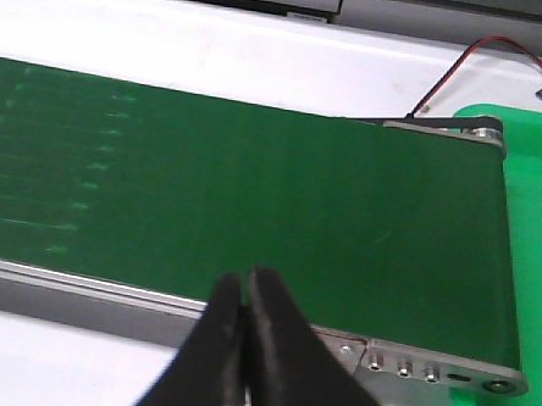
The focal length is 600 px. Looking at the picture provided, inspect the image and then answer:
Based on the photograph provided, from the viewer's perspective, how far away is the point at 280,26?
551mm

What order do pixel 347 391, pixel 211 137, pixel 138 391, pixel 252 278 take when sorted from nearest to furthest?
pixel 347 391
pixel 252 278
pixel 138 391
pixel 211 137

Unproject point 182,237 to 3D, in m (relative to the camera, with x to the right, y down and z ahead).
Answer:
(-0.050, 0.019, 0.338)

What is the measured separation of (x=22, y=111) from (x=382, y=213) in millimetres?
235

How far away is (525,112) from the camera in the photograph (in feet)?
1.544

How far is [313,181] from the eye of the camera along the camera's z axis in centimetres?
36.8

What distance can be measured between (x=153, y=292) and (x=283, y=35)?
31.0 centimetres

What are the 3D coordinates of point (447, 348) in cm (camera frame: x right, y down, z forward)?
(8.8, 7.2, 31.5)

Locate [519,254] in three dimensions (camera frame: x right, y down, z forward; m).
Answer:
(0.170, 0.034, 0.430)

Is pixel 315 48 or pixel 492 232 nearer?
pixel 492 232

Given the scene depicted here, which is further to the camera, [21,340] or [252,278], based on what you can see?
[21,340]

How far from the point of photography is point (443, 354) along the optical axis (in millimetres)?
313

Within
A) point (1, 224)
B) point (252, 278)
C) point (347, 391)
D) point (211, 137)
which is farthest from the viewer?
point (211, 137)

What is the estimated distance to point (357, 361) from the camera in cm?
32.2

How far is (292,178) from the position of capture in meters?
0.368

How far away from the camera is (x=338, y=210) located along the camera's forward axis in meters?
0.358

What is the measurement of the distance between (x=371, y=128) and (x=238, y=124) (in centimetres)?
8.7

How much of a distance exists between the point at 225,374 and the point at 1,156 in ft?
1.054

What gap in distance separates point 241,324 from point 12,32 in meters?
0.506

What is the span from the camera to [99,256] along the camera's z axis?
326mm

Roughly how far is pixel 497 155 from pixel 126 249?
0.783ft

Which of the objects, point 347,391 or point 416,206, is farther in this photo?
point 416,206

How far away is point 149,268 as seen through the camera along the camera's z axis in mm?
325
